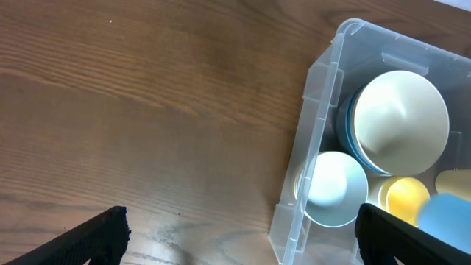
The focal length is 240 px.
The separation between the fingertips and the container at pixel 370,51 measures 40 cm.
The left/right displacement of the white bowl at pixel 399,115 relative to the tool tip is 29 cm to the right.
Counting only the direction the gripper points, the white bowl at pixel 399,115 is ahead of the jaw tips by 32 cm.
